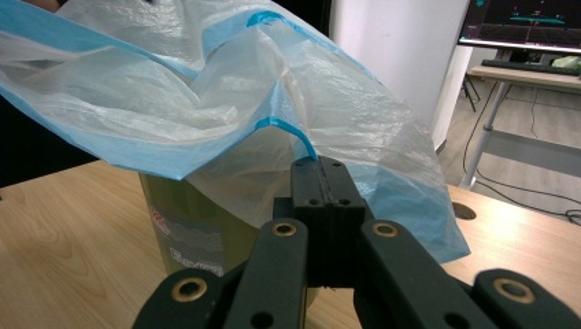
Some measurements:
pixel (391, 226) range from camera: 71 mm
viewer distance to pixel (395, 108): 159 mm
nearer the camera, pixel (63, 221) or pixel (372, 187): Pixel (372, 187)
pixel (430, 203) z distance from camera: 139 mm
